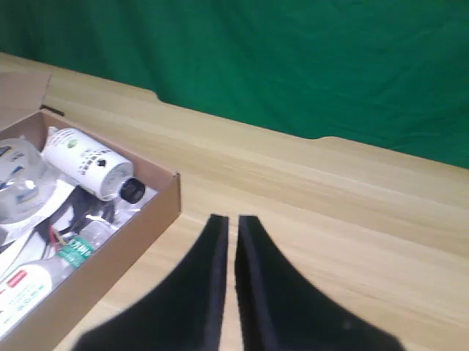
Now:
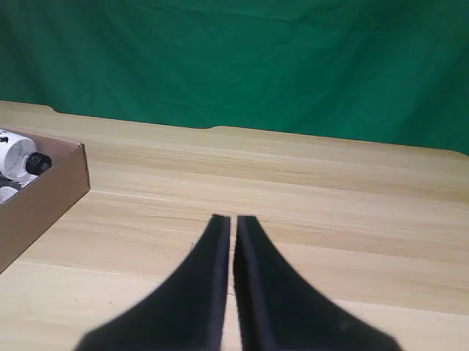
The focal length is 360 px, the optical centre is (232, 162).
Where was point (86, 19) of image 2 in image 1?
out of view
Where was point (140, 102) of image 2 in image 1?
[245, 78]
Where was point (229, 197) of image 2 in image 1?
[331, 252]
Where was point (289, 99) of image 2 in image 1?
[422, 97]
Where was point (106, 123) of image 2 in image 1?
[206, 122]
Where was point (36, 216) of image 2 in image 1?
[124, 255]
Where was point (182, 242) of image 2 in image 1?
hidden
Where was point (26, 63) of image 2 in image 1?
[138, 26]
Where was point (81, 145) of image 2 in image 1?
[177, 175]
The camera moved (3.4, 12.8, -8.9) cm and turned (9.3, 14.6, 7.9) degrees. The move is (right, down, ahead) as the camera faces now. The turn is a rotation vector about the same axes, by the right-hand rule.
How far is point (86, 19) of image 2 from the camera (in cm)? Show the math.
Same point in image 1: out of view, so can't triangulate
Depth ≈ 100.1 cm
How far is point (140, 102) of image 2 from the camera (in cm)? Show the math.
Same point in image 1: (245, 78)
Lens distortion: small
Corrected for the turn = (245, 78) rotated by (-9.3, -14.6, -7.9) degrees = (145, 142)
Parallax in y = 142 - 102 = 40 px
Pixels from centre = 142 - 162 = -20 px
Depth = (focal length · move down - pixels from centre · move ahead) / parallax = (360 · 12.8 - (-20) · (-8.9)) / 40 = (4608 - 178) / 40 = 4430 / 40 = 110.8 cm
